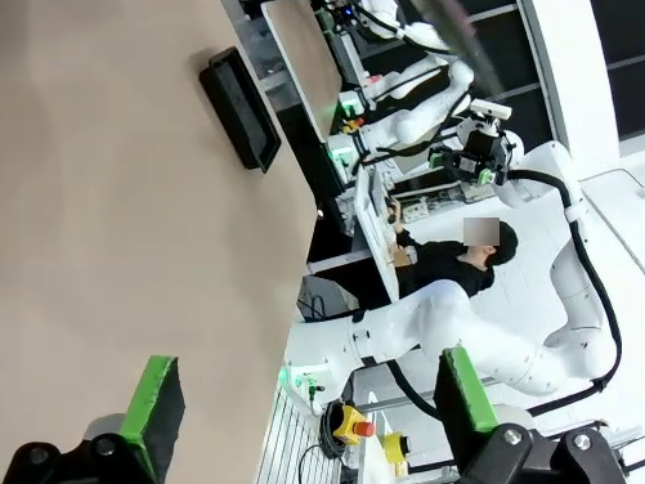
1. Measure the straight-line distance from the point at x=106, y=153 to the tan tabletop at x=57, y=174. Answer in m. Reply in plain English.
Looks like 0.07 metres.
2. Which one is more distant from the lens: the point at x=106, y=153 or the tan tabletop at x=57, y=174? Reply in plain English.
My answer is the point at x=106, y=153.
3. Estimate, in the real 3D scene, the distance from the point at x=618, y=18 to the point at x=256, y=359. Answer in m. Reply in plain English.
It comes to 4.92 metres.
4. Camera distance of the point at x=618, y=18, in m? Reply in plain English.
That's 3.63 metres.
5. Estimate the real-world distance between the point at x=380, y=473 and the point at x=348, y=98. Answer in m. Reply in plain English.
They're about 2.04 metres apart.
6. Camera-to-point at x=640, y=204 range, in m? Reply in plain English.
Close to 3.60 metres.
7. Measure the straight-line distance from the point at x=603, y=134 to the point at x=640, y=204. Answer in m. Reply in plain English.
1.01 metres
